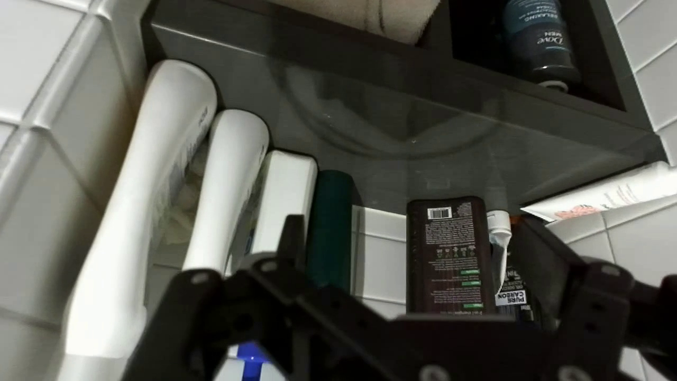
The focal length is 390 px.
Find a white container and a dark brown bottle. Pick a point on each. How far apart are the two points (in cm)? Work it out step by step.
White container: at (283, 203), depth ≈ 34.0 cm
Dark brown bottle: at (449, 248), depth ≈ 39.5 cm
Offset in the image plane ≈ 16.9 cm
Depth offset = 39.5 − 34.0 = 5.5 cm
Distance = √(offset in the image plane² + depth offset²) = √(16.9² + 5.5²) = 17.8 cm
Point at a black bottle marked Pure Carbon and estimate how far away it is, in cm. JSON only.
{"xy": [510, 297], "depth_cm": 41.6}
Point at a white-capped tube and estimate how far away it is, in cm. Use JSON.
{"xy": [498, 228], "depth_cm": 42.2}
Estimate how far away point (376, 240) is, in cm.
45.1
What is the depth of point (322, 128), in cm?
32.9
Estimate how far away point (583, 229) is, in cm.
41.6
